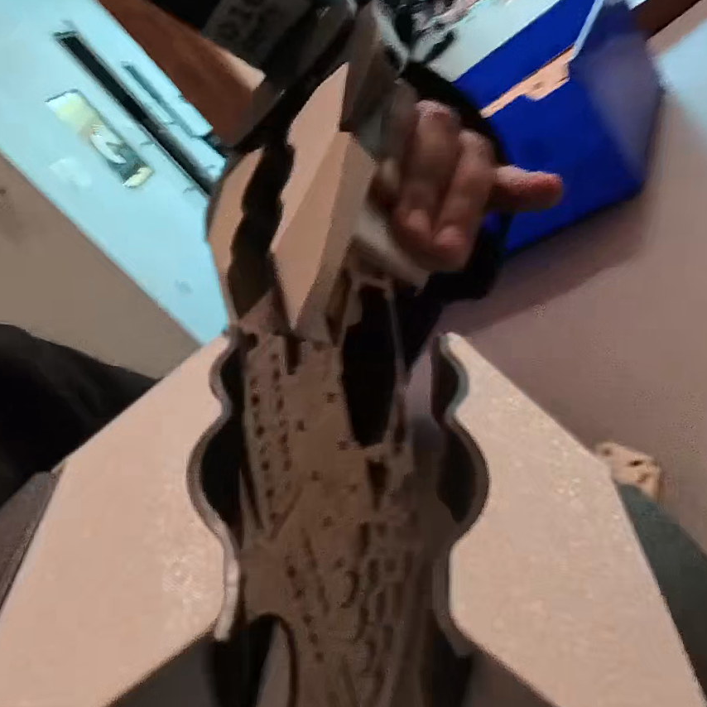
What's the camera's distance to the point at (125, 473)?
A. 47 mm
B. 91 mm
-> B
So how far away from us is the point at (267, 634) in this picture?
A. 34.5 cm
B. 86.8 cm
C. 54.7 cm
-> A
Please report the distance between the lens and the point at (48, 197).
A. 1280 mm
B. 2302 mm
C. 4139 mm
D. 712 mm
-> C
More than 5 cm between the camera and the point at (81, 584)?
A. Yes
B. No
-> A
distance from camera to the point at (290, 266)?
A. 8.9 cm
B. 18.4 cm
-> B
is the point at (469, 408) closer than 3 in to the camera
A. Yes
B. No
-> B
